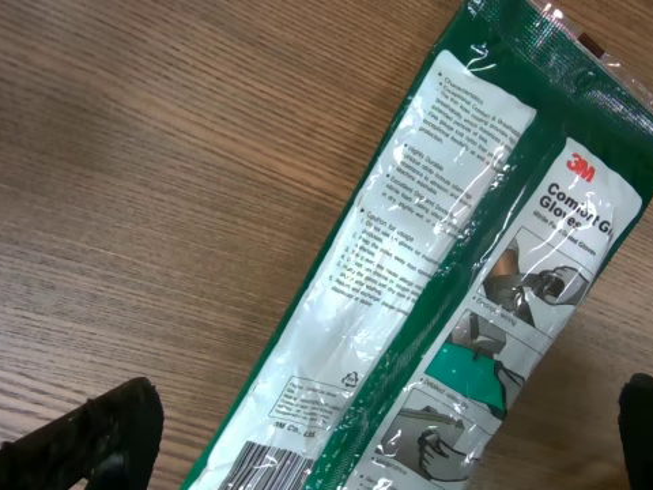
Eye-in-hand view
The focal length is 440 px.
[request] The packet is the goal: which vertical direction on screen gets the barcode there?
[reply] Up
[request] Should the gripper move to the right or to the left in order to line up with the barcode?
[reply] Left
[request] Which way, left or right, should the packet be dragged across the image to reach the barcode?
[reply] Left
